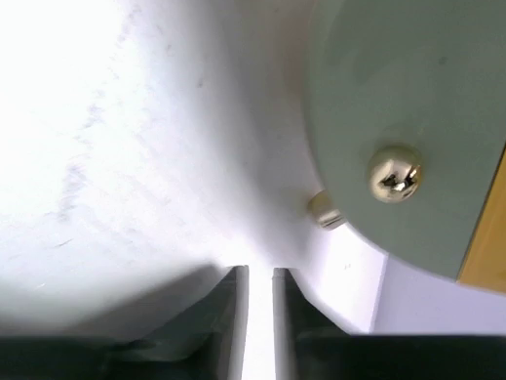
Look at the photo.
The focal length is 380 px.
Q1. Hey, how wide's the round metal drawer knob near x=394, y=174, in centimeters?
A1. 2

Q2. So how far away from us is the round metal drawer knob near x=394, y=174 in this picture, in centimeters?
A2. 15

